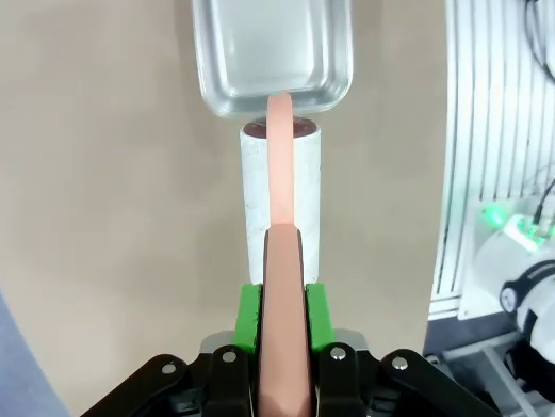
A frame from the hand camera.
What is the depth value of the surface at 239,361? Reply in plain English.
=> In camera coordinates, the surface at 239,361 has a depth of 10.1 centimetres.
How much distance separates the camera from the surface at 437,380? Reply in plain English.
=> Seen from the camera, the surface at 437,380 lies at a depth of 9.0 centimetres.
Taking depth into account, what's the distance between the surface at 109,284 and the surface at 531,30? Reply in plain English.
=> Measured point to point, the surface at 109,284 and the surface at 531,30 are 71.3 centimetres apart.
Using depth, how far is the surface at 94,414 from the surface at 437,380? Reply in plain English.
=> The direct distance between the surface at 94,414 and the surface at 437,380 works out to 8.8 centimetres.
